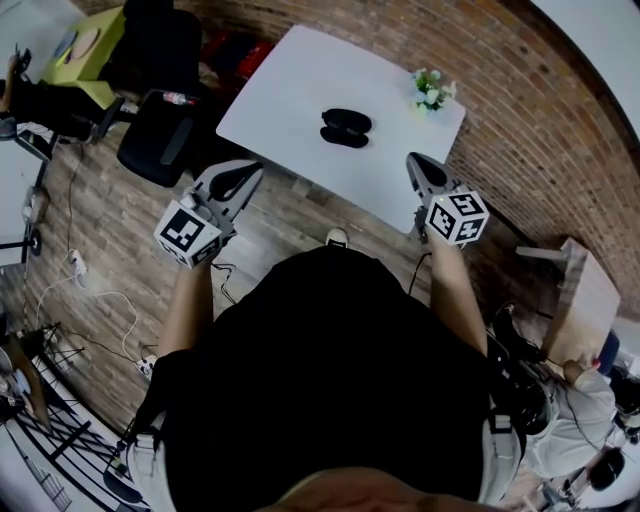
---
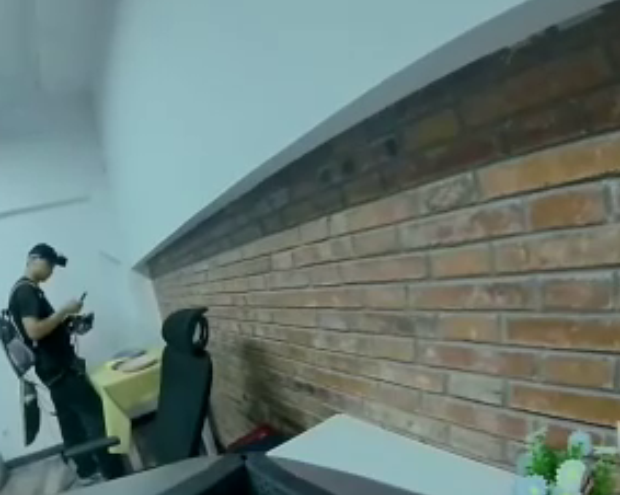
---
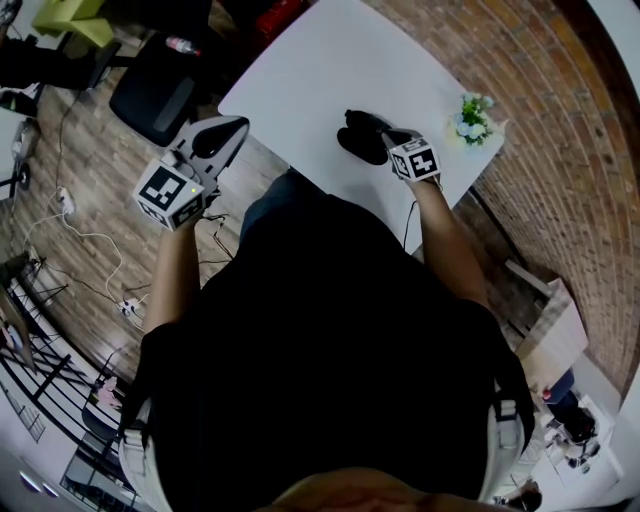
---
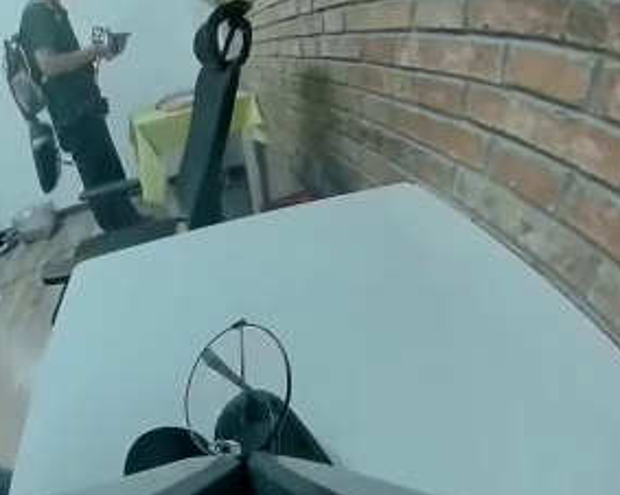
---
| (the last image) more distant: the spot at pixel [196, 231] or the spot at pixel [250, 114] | The spot at pixel [250, 114]. |
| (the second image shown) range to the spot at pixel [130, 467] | 1.50 m. |
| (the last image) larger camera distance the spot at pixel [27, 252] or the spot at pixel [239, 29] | The spot at pixel [27, 252]. |
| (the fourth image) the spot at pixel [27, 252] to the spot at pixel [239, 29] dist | 2.40 m. |
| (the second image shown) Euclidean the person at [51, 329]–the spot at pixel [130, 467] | 0.97 m. |
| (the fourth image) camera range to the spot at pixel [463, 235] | 0.47 m. |
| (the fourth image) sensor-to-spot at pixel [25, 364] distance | 1.13 m. |
